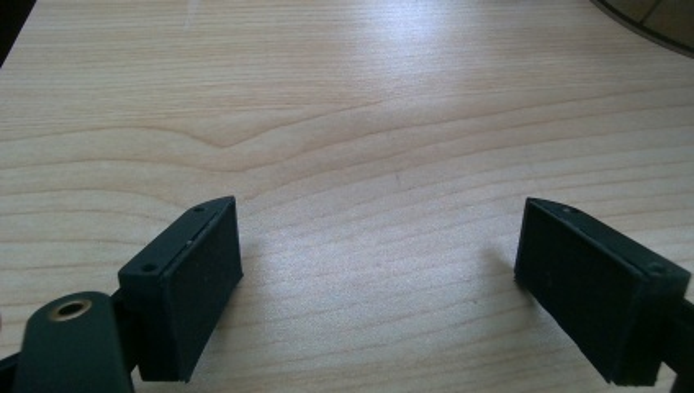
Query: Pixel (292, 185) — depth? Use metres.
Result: Pixel (292, 185) sits about 0.115 m away.
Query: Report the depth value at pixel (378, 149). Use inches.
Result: Looks like 4.8 in.
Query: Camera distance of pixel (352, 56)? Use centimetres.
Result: Pixel (352, 56) sits about 14.4 cm away.
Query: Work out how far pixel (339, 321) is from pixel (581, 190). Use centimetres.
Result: Close to 8.9 cm.
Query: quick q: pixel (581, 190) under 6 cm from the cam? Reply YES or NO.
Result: NO
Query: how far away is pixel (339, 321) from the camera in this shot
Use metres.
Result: 0.096 m from the camera.
